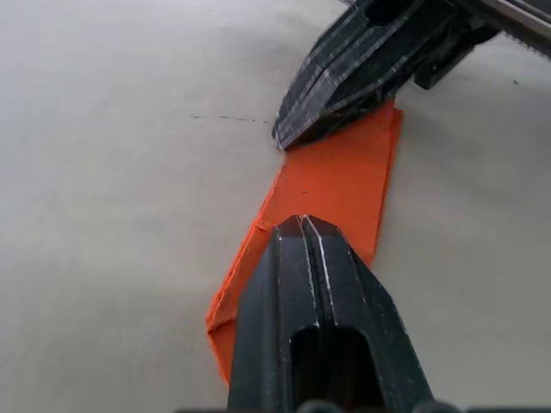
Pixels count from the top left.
Looking through the camera, the surface at (324,83) is about 0.111 metres away.
The vector from the surface at (324,83) to the surface at (280,182) has a length of 0.036 metres.
Of the surface at (280,182) and the surface at (105,374), the lower depth value goes to the surface at (105,374).
From the viewpoint of this photo, the surface at (166,157) is 0.116 metres away.
The distance between the lens and the surface at (70,339) is 0.080 metres.
The estimated depth of the surface at (163,167) from the camera is 0.113 metres.
